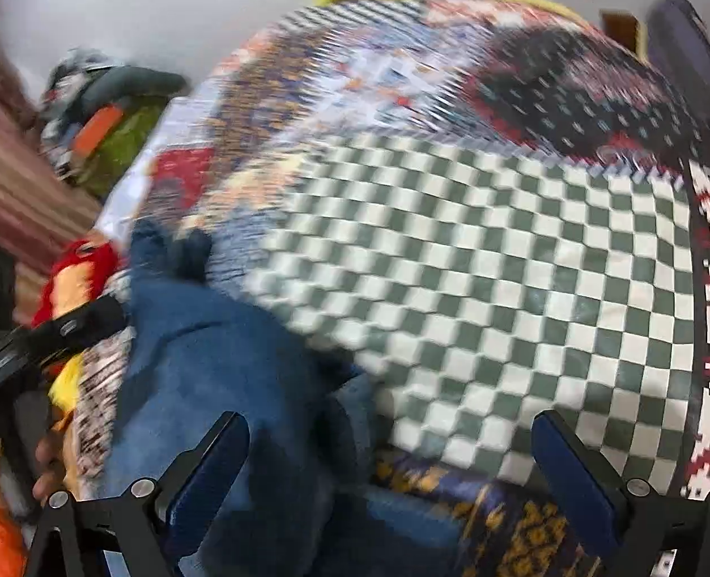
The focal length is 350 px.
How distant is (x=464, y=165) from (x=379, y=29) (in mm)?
328

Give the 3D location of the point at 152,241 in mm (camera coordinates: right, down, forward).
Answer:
(-163, -40, 243)

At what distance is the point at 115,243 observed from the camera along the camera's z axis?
611 mm

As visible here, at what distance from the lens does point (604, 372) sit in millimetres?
133

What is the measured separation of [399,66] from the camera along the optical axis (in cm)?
34.5

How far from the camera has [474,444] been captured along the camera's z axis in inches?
5.99

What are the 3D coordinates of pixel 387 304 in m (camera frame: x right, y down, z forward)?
(0.018, 0.009, 0.193)

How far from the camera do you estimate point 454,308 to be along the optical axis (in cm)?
18.1

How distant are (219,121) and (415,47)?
30.0 cm

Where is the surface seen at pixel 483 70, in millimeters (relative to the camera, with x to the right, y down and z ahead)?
(109, -199, 253)

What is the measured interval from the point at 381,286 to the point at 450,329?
0.047 meters

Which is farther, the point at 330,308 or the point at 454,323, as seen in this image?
the point at 330,308

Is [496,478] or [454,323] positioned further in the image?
[454,323]

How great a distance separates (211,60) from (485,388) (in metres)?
1.651

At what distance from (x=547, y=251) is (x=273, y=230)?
17.5 centimetres

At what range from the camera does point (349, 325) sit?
193mm

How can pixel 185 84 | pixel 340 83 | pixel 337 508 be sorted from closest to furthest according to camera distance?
pixel 337 508, pixel 340 83, pixel 185 84

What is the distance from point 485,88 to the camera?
234 millimetres

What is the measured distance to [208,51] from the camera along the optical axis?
115.5cm

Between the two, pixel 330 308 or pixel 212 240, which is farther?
pixel 212 240

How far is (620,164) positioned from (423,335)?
0.175 meters

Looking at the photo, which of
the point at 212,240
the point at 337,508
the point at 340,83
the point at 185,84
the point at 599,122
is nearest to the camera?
the point at 337,508

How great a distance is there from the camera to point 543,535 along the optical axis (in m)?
0.117
